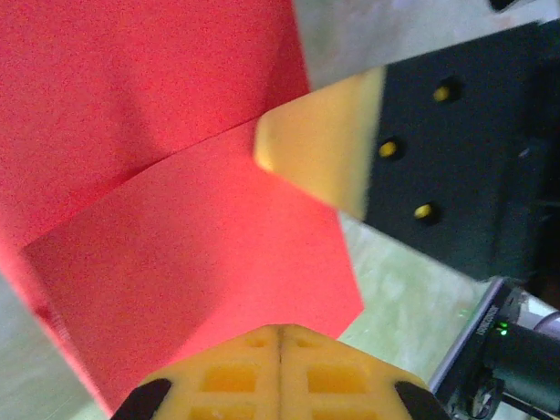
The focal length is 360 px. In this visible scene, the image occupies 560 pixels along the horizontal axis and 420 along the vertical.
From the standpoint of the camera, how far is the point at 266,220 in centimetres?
11.7

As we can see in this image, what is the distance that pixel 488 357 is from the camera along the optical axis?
1.025 ft

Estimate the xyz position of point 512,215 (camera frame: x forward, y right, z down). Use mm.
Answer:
(86, 56, 1)

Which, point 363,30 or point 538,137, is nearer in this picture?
point 538,137

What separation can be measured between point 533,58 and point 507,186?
2.8 centimetres

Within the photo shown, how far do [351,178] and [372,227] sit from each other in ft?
0.042

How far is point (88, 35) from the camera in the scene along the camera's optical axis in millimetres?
73

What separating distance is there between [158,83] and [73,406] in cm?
8.0

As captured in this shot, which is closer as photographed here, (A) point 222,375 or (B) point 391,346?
(A) point 222,375

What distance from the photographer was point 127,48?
0.079 metres

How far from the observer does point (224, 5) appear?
94 mm

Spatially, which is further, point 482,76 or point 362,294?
point 362,294

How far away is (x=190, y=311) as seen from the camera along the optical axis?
103 mm

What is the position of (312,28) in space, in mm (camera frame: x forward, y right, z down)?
(118, 11, -60)

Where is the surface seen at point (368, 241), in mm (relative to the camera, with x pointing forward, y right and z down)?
(166, 41, 15)

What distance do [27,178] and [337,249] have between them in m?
0.110

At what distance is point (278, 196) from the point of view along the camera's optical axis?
0.392ft

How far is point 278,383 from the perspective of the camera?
63 millimetres

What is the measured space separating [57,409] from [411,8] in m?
0.191

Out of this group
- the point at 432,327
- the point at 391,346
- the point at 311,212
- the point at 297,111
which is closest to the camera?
the point at 297,111

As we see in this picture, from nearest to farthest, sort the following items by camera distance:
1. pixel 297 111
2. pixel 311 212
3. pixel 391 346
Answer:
1. pixel 297 111
2. pixel 311 212
3. pixel 391 346

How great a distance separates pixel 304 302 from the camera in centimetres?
13.9

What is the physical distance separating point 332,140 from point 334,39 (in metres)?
0.060
